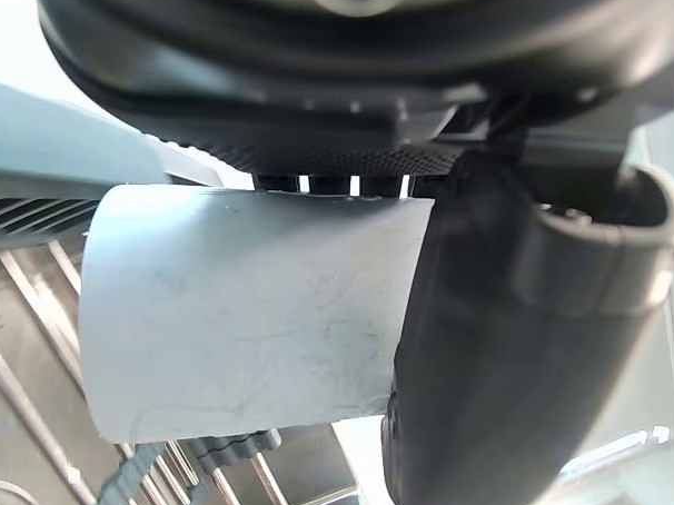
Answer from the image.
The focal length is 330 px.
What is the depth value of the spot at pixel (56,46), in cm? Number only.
4.5

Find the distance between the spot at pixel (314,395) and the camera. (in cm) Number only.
7.6

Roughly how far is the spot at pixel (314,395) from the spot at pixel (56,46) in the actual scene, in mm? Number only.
75

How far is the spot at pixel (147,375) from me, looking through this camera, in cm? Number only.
7.2

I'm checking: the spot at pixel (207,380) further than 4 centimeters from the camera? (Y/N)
Y

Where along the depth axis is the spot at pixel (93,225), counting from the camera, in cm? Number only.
7.6

